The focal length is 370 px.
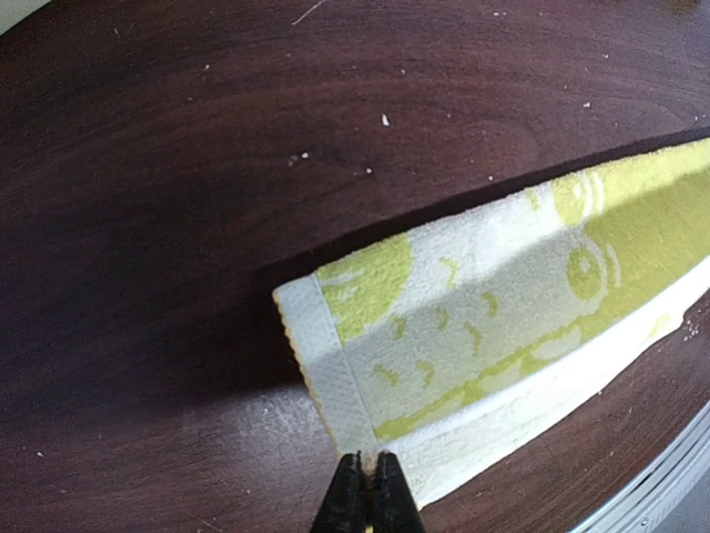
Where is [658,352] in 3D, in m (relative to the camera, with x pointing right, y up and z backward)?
(0.211, -0.054, -0.207)

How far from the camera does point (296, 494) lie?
0.468 ft

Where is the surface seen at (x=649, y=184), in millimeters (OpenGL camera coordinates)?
(187, 61, -191)

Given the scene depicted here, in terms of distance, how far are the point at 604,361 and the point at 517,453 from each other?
0.240ft

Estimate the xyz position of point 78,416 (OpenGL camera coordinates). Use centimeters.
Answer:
(-11.6, -5.6, -11.3)

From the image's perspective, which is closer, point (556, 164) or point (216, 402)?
point (216, 402)

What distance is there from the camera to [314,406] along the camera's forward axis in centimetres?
14.0

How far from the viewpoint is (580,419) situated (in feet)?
0.615

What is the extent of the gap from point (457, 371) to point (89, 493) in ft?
0.574

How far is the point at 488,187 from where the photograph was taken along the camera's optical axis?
151 mm

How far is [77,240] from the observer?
0.109 metres

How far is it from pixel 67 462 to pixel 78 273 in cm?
8.5

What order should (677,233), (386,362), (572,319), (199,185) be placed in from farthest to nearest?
(677,233) → (572,319) → (386,362) → (199,185)

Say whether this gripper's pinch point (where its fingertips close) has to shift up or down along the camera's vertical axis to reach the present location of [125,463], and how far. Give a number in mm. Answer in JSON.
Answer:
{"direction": "down", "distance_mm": 24}

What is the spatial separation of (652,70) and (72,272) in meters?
0.354

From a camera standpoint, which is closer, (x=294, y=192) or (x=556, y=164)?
(x=294, y=192)

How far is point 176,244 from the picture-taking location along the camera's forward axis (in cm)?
12.0

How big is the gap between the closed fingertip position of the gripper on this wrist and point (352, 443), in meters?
0.043

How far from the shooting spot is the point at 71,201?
0.106 m

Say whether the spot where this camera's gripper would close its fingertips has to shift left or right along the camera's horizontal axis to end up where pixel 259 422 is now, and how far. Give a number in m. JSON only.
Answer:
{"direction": "left", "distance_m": 0.042}

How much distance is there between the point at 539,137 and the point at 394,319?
11.1 cm

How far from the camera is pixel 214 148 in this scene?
120mm

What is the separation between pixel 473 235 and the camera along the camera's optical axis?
15.2 cm

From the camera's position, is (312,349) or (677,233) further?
(677,233)

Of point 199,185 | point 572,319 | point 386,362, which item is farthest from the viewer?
point 572,319

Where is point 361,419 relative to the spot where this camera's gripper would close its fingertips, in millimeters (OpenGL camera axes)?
(-2, -2, -45)

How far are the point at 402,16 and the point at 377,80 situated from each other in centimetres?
3.6
